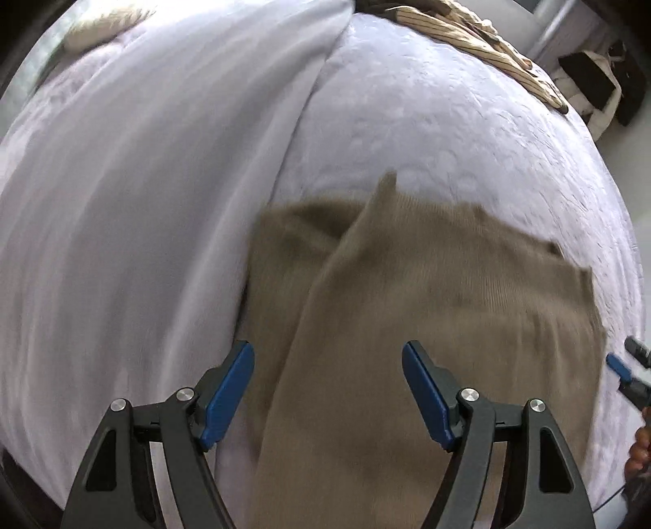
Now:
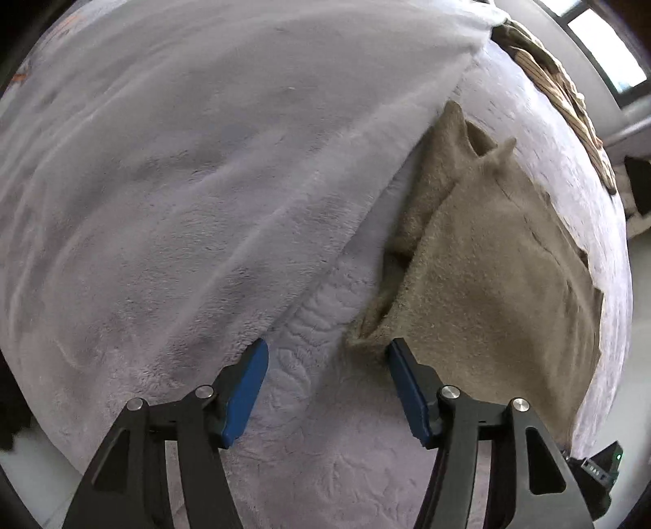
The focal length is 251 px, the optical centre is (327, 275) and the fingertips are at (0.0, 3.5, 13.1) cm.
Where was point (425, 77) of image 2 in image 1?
[241, 162]
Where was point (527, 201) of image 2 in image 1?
[437, 254]
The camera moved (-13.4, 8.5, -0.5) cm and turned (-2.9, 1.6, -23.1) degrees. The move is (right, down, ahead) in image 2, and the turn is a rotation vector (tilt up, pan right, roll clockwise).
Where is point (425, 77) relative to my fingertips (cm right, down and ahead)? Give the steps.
In image 1: (241, 162)
Lens distortion: too large to triangulate
Estimated depth ≈ 17.3 cm
Right of the camera ≈ 9.5 cm
Down from the camera ≈ -19.3 cm
Offset = (right, down, depth) − fingertips = (9.5, -19.3, 17.3) − (0.0, 3.5, 13.1) = (9.5, -22.8, 4.2) cm
Between the fingers? no
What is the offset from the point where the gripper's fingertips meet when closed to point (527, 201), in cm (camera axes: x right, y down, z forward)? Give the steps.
In image 1: (437, 254)
Lens distortion: too large to triangulate
Estimated depth ≈ 19.5 cm
Right of the camera ≈ 21.3 cm
Down from the camera ≈ -8.0 cm
Offset = (right, down, depth) − fingertips = (21.3, -8.0, 19.5) − (0.0, 3.5, 13.1) = (21.3, -11.5, 6.4) cm
Between the fingers? no
